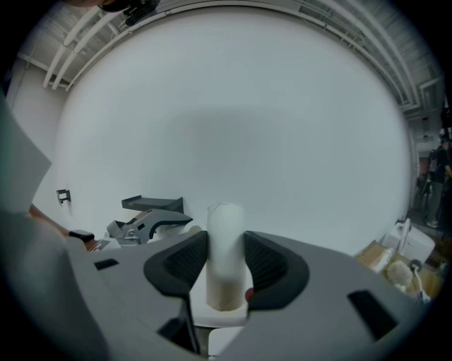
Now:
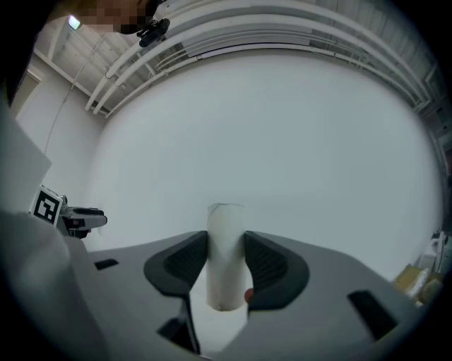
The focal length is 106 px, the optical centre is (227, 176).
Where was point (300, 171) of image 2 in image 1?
[254, 119]
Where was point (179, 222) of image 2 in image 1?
[128, 181]
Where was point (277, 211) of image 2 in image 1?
[224, 161]
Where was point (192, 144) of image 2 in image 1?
[141, 96]
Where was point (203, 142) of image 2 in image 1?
[152, 92]
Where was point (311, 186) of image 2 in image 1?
[266, 136]
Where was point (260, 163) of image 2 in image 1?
[208, 110]
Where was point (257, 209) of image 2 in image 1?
[202, 159]
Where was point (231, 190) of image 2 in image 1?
[175, 140]
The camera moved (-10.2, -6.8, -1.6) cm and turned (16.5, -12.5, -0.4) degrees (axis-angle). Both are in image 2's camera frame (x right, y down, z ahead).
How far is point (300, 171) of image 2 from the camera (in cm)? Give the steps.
In image 1: (254, 119)
Lens distortion: too large to triangulate
Depth ≈ 32.4 cm
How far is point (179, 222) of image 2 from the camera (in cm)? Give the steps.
In image 1: (128, 181)
Lens distortion: too large to triangulate
Depth ≈ 38.4 cm
